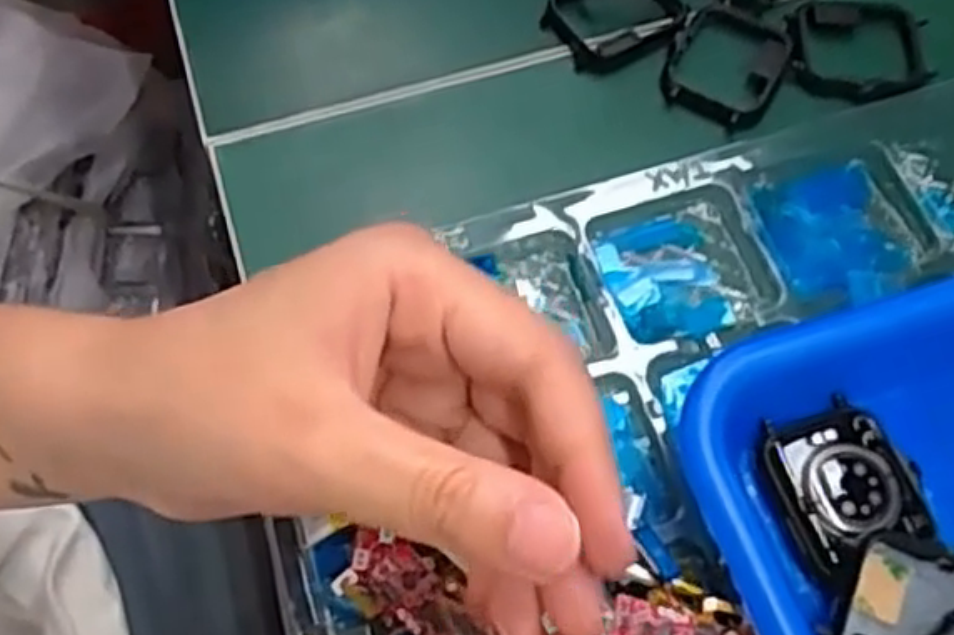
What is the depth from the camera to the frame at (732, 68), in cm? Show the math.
Edges: (670, 40), (780, 91)
Physical span across the line of sight: about 4.1 cm
Span in pixels = sqrt((780 - 670)^2 + (91 - 40)^2) = 121 px
Focal length: about 1050 px
Distance = focal length * physical span / span in pixels = 1050 * 4.1 / 121 = 35.6 cm
